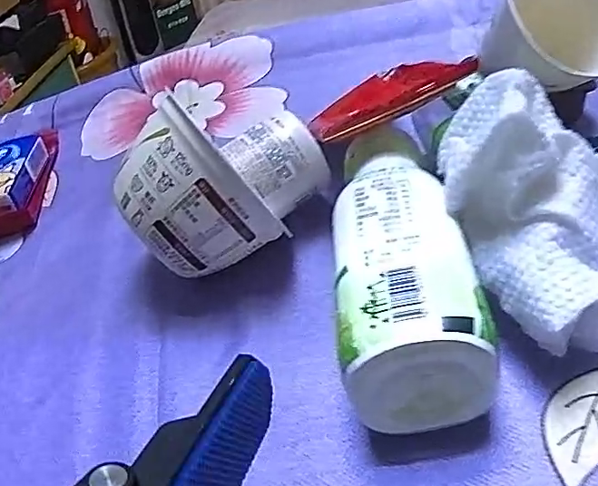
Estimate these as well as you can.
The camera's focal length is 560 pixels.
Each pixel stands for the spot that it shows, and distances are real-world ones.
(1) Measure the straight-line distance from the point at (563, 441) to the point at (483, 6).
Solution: 37.1 centimetres
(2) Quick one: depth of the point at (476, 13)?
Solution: 41.6 centimetres
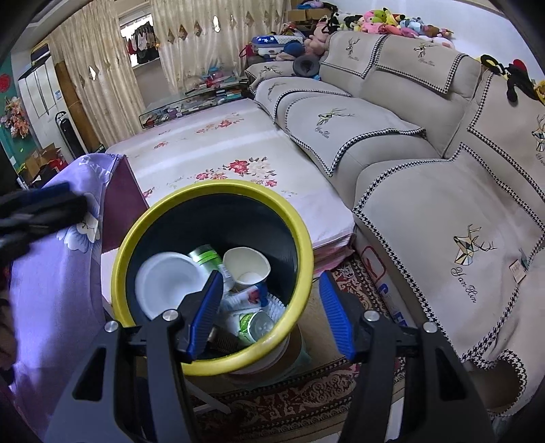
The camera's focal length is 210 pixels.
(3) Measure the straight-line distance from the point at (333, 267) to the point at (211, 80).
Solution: 241.6 centimetres
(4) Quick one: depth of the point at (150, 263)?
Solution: 23.8 centimetres
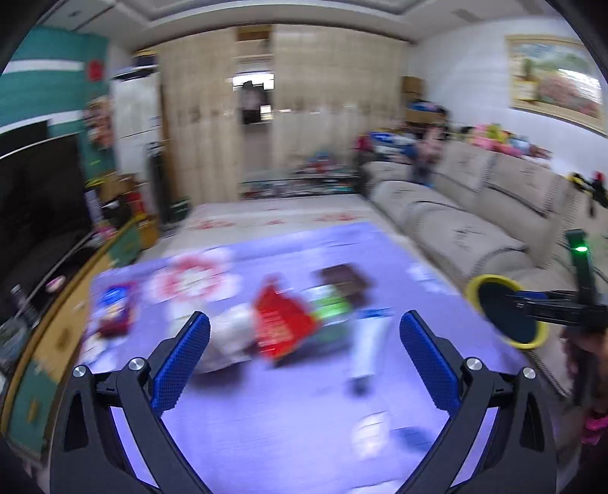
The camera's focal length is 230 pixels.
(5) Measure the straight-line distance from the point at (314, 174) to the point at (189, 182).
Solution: 150.0 centimetres
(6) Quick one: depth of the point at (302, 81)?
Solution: 218.2 centimetres
